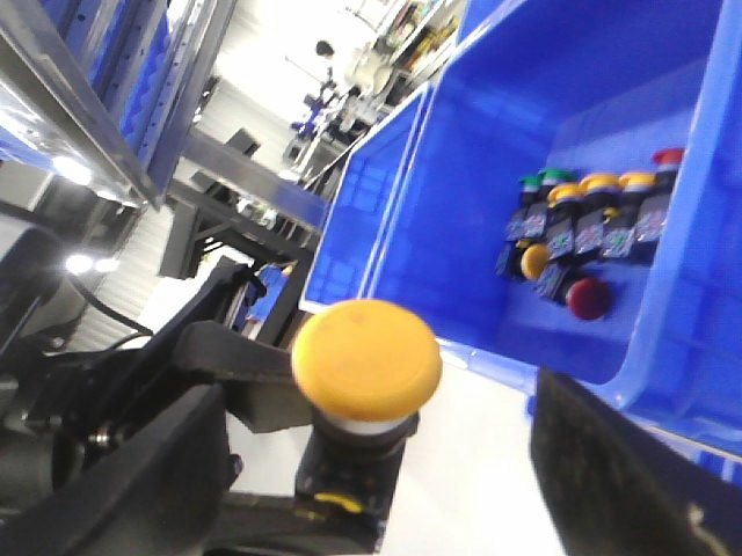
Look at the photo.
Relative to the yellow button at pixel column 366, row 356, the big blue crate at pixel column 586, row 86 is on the right in the image.
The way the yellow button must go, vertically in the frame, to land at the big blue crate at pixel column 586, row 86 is up.
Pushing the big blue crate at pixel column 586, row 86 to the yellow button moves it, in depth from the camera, closer
